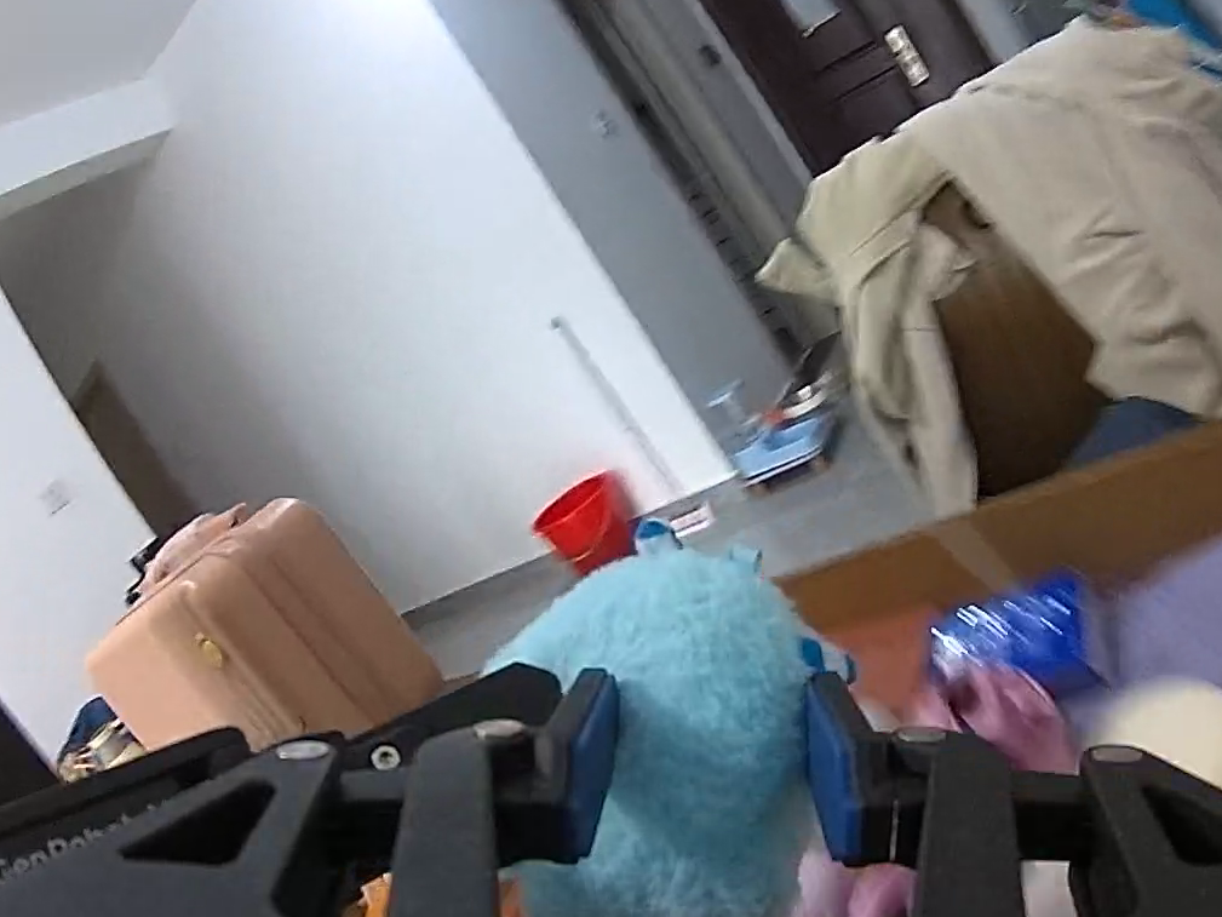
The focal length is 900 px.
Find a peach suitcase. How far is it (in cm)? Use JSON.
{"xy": [259, 638], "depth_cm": 59.6}
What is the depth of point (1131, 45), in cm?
78.5
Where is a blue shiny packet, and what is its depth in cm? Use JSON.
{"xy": [1022, 626], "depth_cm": 35.4}
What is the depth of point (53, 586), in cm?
217.0
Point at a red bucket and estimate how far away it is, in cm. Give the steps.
Location: (580, 517)
Edge pixels: (554, 553), (631, 498)
Size in the image = √((631 - 554)² + (553 - 498)²) = 95 px
Physical size ≈ 33.1 cm
Depth = focal length · physical size / size in the image = 900 · 33.1 / 95 = 313.6 cm
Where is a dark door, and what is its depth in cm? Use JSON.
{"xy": [816, 9], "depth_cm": 410.5}
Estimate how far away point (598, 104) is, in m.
3.141
